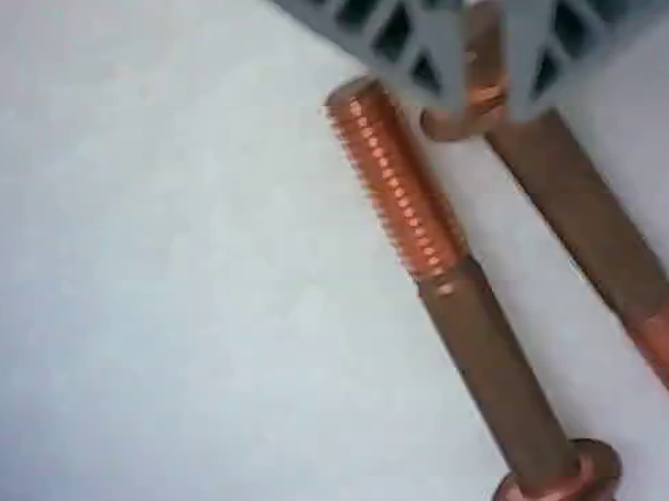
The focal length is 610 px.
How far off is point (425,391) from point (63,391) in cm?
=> 10.2 cm
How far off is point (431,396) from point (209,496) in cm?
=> 6.5 cm
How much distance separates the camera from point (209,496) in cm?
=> 16.2 cm
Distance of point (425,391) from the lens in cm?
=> 17.2 cm
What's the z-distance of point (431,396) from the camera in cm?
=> 17.1 cm
